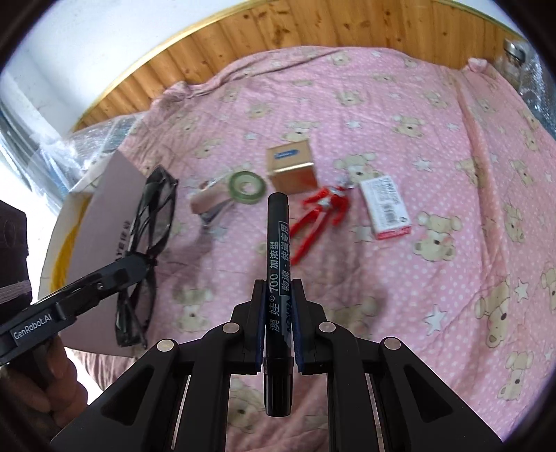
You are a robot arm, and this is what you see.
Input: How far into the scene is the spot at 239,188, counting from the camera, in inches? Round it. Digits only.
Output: 11
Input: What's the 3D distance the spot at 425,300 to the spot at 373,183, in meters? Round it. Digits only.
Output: 0.13
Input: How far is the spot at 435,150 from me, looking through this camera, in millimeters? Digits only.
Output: 221
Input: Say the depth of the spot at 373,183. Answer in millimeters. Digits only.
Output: 212
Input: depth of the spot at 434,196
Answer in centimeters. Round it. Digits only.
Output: 20
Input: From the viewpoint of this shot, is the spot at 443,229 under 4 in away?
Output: No.
